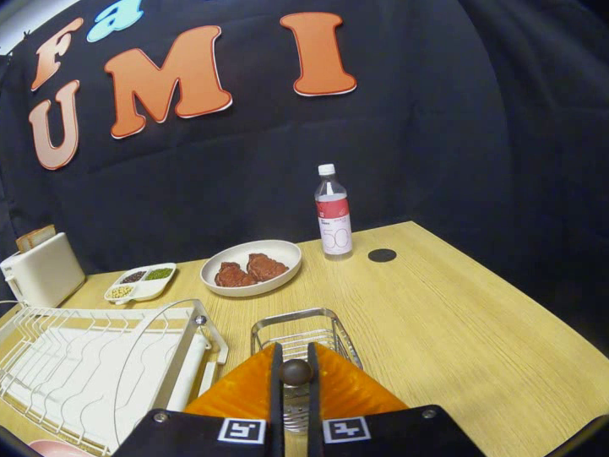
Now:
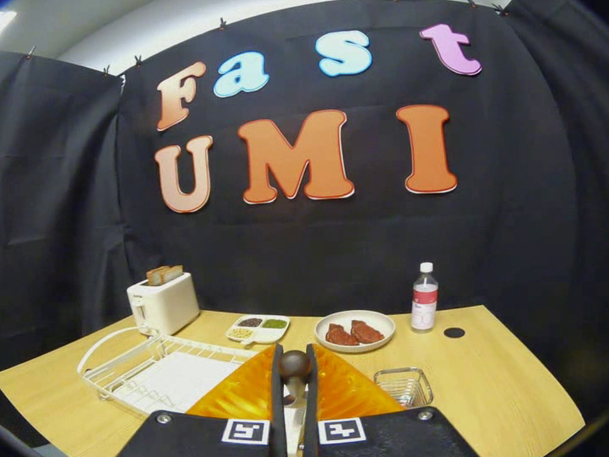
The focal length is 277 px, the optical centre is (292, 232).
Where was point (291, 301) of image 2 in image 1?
[178, 243]
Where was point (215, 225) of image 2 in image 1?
[89, 173]
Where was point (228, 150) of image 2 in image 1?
[94, 89]
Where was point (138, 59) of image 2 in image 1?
[26, 33]
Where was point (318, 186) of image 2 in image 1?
[190, 102]
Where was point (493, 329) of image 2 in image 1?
[433, 247]
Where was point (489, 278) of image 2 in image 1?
[413, 187]
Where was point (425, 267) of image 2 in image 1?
[324, 169]
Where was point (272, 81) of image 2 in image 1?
[146, 15]
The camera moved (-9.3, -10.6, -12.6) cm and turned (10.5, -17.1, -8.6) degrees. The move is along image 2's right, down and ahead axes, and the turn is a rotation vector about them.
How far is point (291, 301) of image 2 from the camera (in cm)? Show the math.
Match in image 1: (178, 243)
Lens distortion: too large to triangulate
Depth ≈ 86.3 cm
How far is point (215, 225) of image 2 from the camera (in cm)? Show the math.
Match in image 1: (89, 173)
Lens distortion: too large to triangulate
Depth ≈ 92.3 cm
